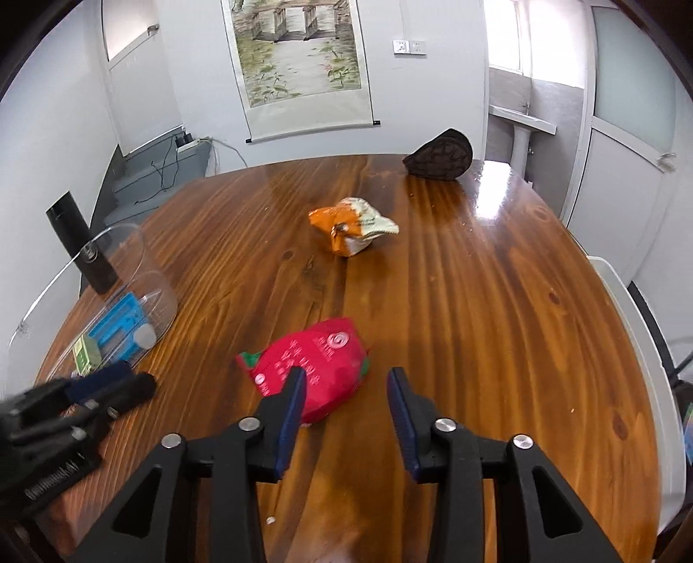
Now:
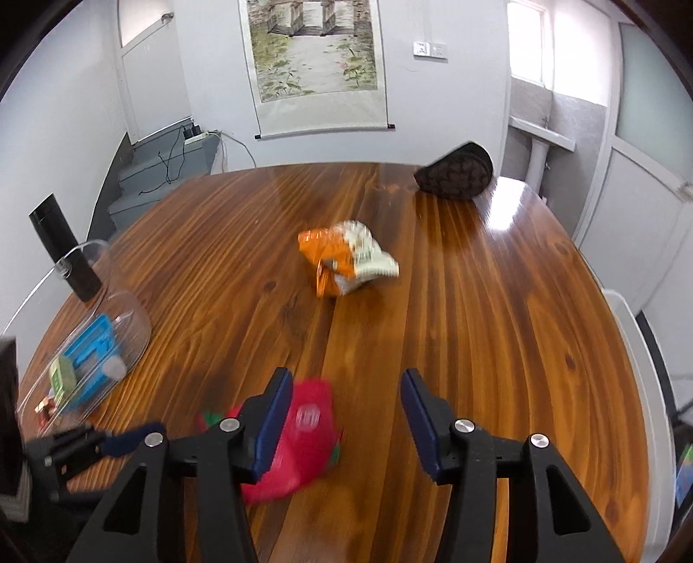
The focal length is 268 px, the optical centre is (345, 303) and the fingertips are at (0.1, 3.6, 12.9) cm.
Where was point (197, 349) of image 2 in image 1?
[226, 310]
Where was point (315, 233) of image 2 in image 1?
[323, 210]
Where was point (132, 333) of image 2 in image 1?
[159, 307]
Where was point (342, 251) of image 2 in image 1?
[350, 217]
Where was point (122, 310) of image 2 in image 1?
[148, 288]
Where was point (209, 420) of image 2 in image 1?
[247, 360]
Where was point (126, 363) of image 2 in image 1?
[156, 332]
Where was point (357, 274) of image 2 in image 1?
[364, 235]
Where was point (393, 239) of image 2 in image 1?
[389, 212]
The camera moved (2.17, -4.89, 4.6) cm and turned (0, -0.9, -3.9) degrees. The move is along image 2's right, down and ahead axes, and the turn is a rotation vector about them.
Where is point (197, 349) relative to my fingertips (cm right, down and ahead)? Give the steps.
Same point in image 1: (226, 310)
Lens distortion: too large to triangulate
Depth by eye ≈ 24.6 cm
Right of the camera ≈ -15.5 cm
Down from the camera ≈ 4.8 cm
Offset = (right, down, depth) − fingertips = (-15.5, 4.8, 24.6) − (0.1, 3.6, 12.9) = (-15.6, 1.2, 11.7) cm
Would the fingertips close on that exact spot? no
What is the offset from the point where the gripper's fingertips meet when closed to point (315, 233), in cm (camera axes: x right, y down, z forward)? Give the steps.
Same point in image 1: (323, 210)
Lens distortion: too large to triangulate
Depth by eye ≈ 31.6 cm
Right of the camera ≈ -3.6 cm
Down from the camera ≈ -8.5 cm
Offset = (right, down, depth) − fingertips = (-3.6, -8.5, 31.6) − (0.1, 3.6, 12.9) = (-3.7, -12.1, 18.7) cm
Would the fingertips close on that exact spot? no
